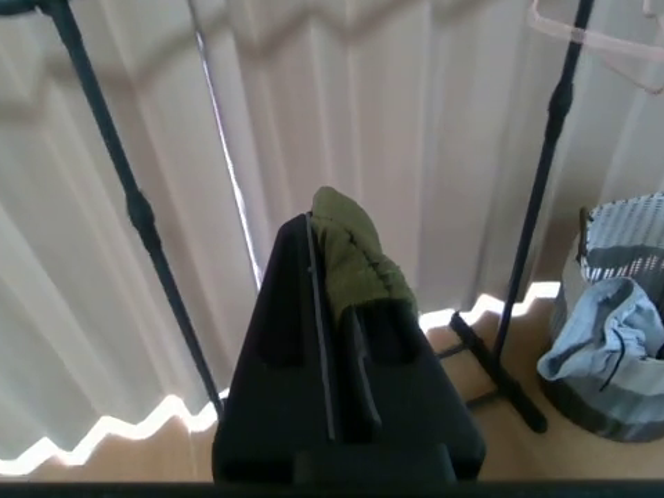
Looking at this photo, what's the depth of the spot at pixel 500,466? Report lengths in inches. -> approximately 44.7 in
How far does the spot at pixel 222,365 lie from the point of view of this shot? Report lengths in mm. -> approximately 1221 mm
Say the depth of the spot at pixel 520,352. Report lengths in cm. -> approximately 136.1 cm
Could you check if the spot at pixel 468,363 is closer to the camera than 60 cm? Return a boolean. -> false
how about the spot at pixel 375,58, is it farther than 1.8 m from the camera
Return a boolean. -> false
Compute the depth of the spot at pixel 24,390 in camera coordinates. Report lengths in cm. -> approximately 103.0 cm
